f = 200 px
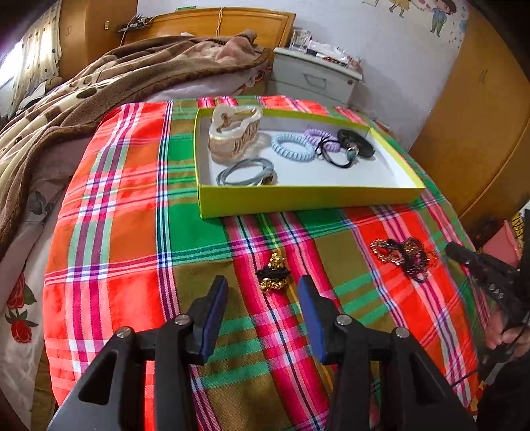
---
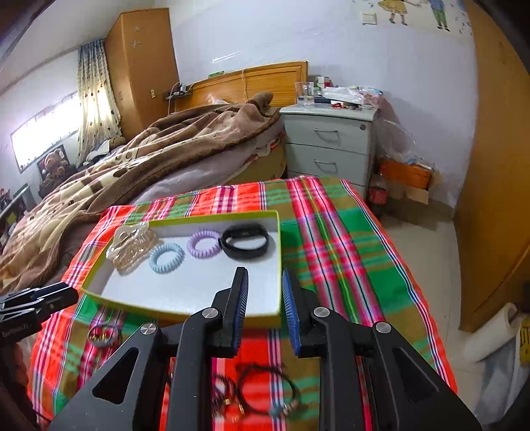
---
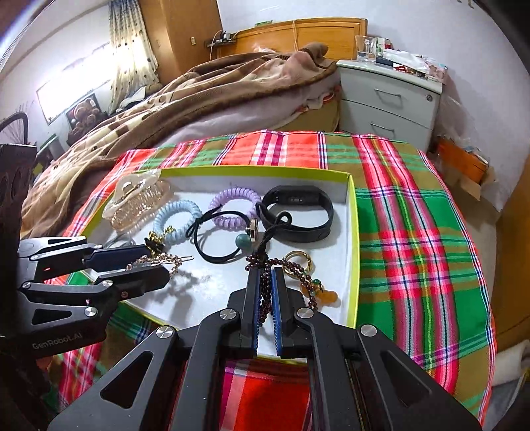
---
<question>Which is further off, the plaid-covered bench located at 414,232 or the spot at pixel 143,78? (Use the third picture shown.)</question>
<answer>The spot at pixel 143,78</answer>
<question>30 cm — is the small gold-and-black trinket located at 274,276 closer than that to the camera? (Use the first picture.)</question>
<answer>Yes</answer>
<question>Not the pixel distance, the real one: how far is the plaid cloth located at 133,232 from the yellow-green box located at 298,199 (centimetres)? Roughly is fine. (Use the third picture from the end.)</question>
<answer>13 cm</answer>
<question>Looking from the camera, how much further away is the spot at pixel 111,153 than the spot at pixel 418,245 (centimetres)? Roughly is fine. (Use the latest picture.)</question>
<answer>29 cm</answer>
